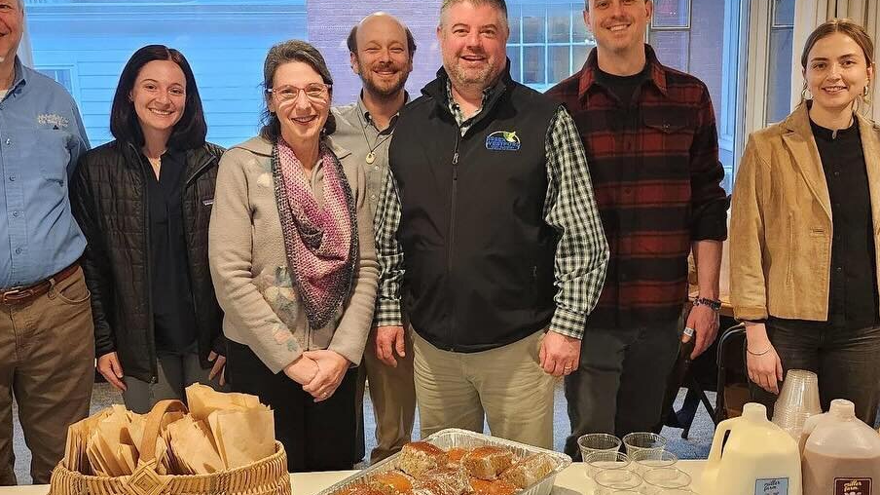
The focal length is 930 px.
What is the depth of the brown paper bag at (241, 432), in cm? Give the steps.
Edge pixels: (212, 436), (274, 419)
Actual size ≈ 10.2 cm
Size in the image = √((274 - 212)² + (436 - 419)²) = 64 px
Depth = focal length × actual size / size in the image = 930 × 10.2 / 64 = 148.2 cm
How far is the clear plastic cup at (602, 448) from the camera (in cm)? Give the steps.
Edge pixels: (578, 446), (621, 446)
Actual size ≈ 8.0 cm
Size in the image = 621 - 578 = 43 px
Depth = focal length × actual size / size in the image = 930 × 8.0 / 43 = 173.0 cm
